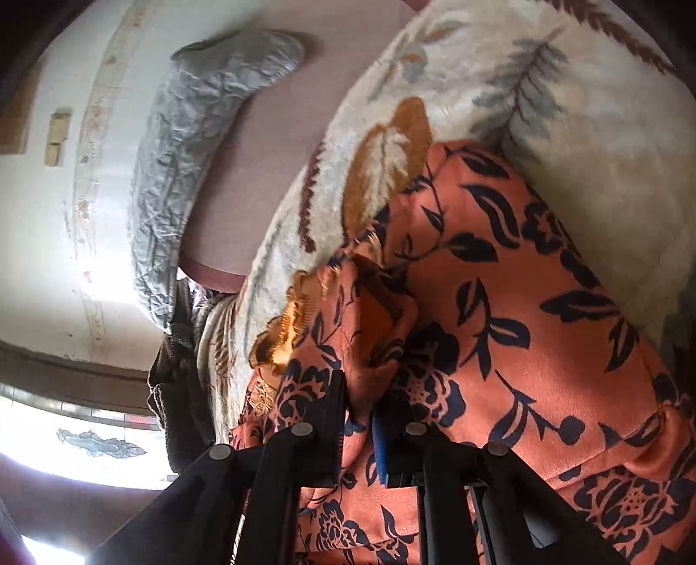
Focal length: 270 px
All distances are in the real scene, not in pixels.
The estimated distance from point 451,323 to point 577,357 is 6.7 cm.
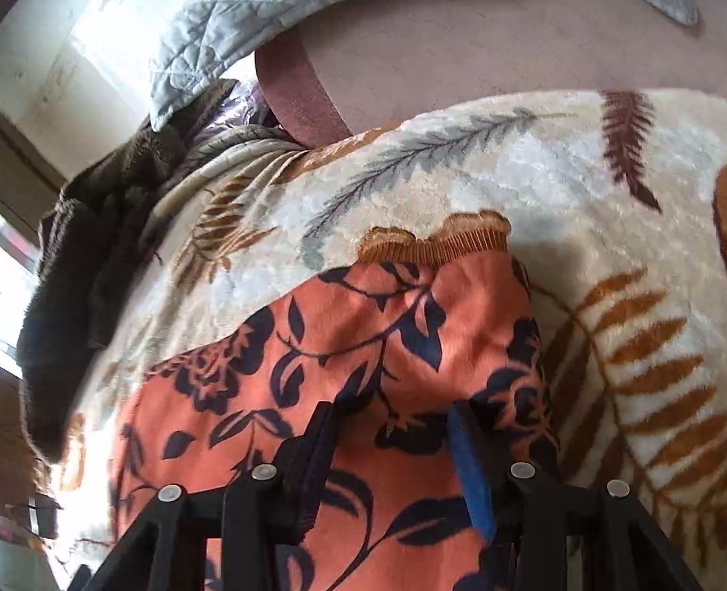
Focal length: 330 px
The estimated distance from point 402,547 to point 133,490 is 15.0 cm.
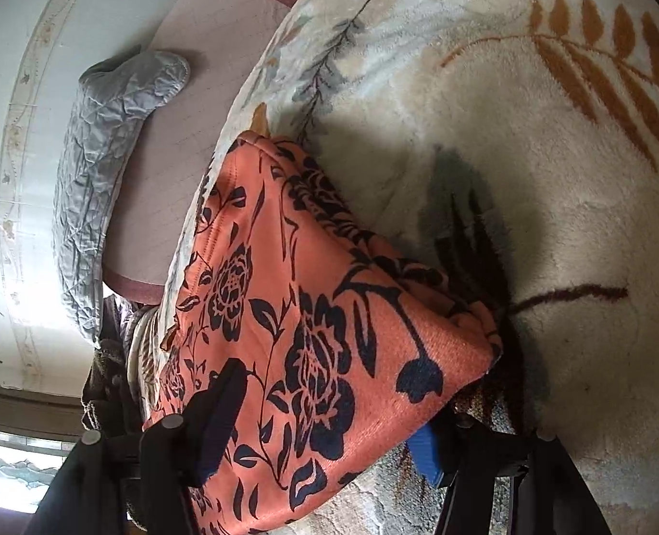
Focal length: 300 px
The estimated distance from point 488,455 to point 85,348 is 138.8 cm.
